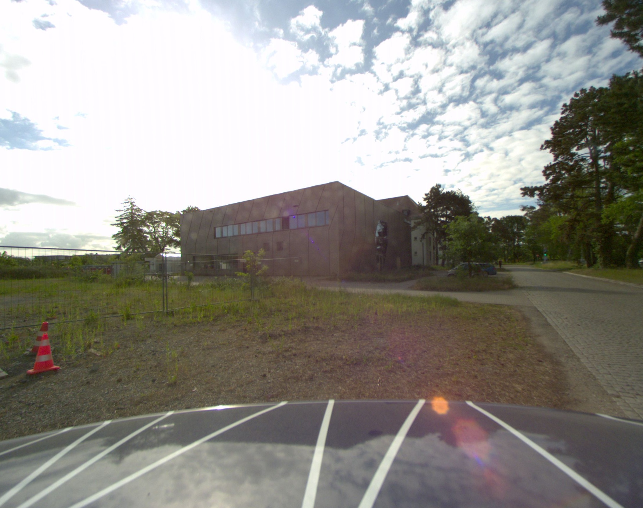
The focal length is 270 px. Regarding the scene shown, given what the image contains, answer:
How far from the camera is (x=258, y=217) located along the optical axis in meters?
34.7

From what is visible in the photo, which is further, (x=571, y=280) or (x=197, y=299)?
(x=571, y=280)

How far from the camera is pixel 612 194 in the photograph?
87.0ft

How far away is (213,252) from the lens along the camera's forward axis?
4007 centimetres

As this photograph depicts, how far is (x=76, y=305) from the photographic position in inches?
472

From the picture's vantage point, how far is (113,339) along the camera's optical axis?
6.15 meters

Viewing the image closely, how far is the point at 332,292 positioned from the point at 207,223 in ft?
113

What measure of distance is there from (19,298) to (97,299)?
6086 millimetres

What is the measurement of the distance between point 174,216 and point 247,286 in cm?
7790

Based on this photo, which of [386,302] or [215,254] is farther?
[215,254]

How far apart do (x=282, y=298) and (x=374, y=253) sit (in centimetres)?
2472

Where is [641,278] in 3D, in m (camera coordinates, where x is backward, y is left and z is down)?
(-15.76, -19.91, 1.53)

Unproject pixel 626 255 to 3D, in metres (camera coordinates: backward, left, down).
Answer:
(-26.19, -31.29, 0.14)

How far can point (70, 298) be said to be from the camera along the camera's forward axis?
1514cm

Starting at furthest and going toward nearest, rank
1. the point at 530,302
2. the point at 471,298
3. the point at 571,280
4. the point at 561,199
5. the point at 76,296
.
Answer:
the point at 561,199, the point at 571,280, the point at 76,296, the point at 471,298, the point at 530,302

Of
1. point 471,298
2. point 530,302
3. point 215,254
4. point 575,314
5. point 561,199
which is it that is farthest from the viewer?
point 215,254

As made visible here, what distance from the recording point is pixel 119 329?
7017mm

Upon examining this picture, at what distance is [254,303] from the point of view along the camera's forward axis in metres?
10.9

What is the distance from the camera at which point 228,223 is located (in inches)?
1501

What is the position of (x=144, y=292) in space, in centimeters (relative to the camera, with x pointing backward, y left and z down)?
(-1738, 1122, 248)

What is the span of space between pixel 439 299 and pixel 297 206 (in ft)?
77.4

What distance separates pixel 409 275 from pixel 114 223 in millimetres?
88308

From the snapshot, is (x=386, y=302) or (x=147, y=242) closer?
(x=386, y=302)
